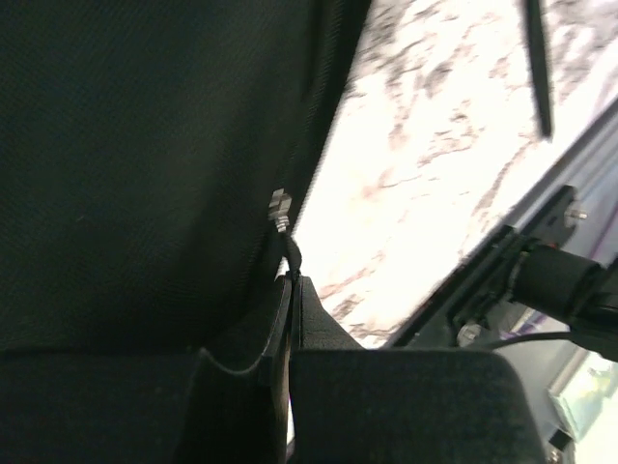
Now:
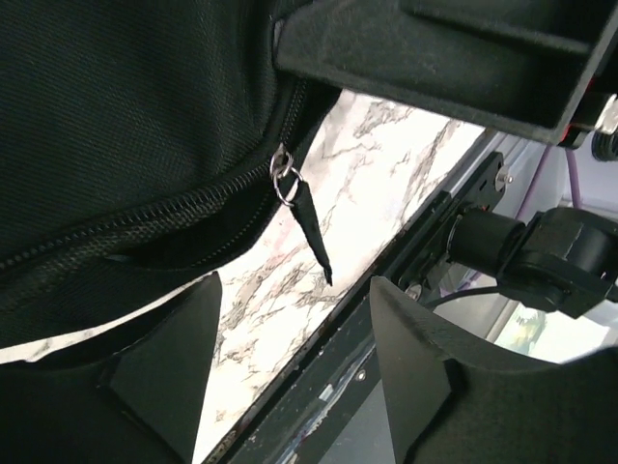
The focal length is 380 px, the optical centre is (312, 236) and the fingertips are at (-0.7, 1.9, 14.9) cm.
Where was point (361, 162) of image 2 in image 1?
[421, 195]
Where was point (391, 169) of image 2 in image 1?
[452, 201]
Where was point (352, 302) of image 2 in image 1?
[404, 337]
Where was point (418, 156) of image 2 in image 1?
[482, 189]
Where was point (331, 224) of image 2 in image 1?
[386, 256]
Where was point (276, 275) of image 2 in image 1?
[327, 306]
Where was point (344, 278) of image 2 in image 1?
[397, 313]
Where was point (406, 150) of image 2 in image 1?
[469, 181]
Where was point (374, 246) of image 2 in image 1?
[433, 280]
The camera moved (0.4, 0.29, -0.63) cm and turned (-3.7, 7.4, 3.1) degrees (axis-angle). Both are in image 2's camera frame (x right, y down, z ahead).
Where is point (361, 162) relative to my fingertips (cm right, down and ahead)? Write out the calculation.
In image 1: (421, 195)
Lens distortion: small
With the camera's turn undone = (421, 195) rotated by (3.7, -7.4, -3.1) degrees = (367, 167)
Disparity in x = 367 - 361 = 6 px, too small to triangulate
Depth ≈ 28.2 cm
Right of the camera = (x - centre x) · depth / focal length = (361 - 312) · 28.2 / 380 = 3.6 cm
Down from the camera = (y - centre y) · depth / focal length = (162 - 236) · 28.2 / 380 = -5.5 cm
From the fingertips = (right, down, depth) - fingertips = (3.6, -5.5, 28.2) - (-0.7, 1.9, 14.9) = (4.3, -7.4, 13.3) cm
Would the fingertips close on that exact spot? no
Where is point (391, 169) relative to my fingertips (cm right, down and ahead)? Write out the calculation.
In image 1: (452, 201)
Lens distortion: small
With the camera's turn undone = (452, 201) rotated by (3.7, -7.4, -3.1) degrees = (397, 172)
Disparity in x = 397 - 391 = 6 px, too small to triangulate
Depth ≈ 30.9 cm
Right of the camera = (x - centre x) · depth / focal length = (391 - 312) · 30.9 / 380 = 6.4 cm
Down from the camera = (y - centre y) · depth / focal length = (169 - 236) · 30.9 / 380 = -5.4 cm
From the fingertips = (right, down, depth) - fingertips = (6.4, -5.4, 30.9) - (-0.7, 1.9, 14.9) = (7.1, -7.3, 16.0) cm
Would the fingertips close on that exact spot? no
